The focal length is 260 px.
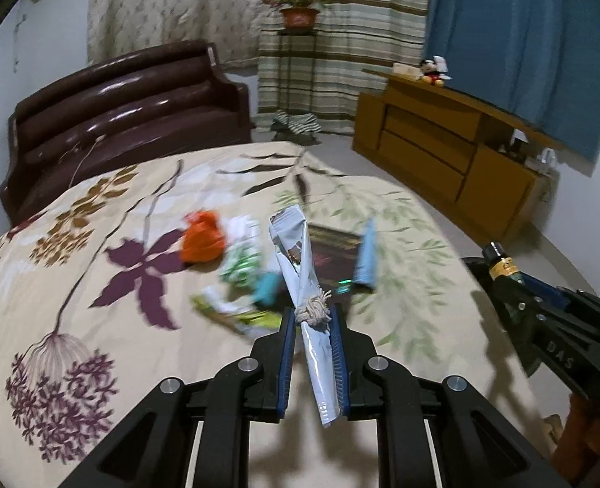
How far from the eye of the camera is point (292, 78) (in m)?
1.779

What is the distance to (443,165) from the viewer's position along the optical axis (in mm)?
1211

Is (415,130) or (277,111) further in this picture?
(277,111)

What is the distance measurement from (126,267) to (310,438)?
224 mm

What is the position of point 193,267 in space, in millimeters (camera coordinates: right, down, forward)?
(-98, 21, 220)

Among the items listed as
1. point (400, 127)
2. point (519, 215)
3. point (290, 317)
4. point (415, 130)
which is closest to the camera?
point (290, 317)

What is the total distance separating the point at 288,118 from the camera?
1867 mm

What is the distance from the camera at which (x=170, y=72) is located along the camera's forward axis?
1.531m

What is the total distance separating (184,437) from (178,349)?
124mm

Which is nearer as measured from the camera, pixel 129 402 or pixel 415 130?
pixel 129 402

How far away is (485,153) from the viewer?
936 millimetres

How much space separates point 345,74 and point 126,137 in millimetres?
1754

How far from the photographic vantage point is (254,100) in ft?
6.967

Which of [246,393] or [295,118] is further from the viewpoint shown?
[295,118]

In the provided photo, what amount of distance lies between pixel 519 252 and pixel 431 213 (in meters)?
0.626

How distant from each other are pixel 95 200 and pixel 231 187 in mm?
259

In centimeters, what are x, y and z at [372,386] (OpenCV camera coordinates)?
(2.2, 4.4, 6.9)

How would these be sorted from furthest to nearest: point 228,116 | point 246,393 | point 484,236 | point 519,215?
point 228,116 > point 484,236 > point 519,215 > point 246,393

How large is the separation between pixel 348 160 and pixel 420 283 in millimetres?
1729

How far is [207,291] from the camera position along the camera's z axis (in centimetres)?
17.9

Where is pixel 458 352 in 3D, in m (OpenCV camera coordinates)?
(0.124, 0.085, 0.162)

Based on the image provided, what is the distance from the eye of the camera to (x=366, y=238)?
0.232 metres

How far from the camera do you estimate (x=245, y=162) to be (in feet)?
1.362
